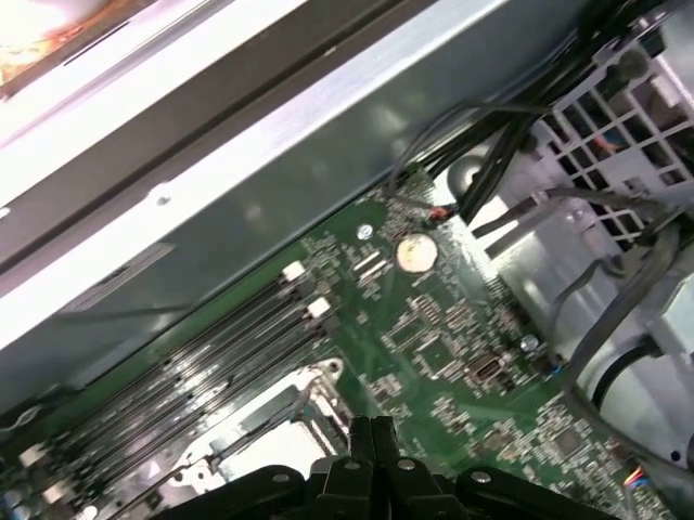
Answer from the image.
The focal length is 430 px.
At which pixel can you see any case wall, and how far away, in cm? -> (272, 142), 6.9 cm
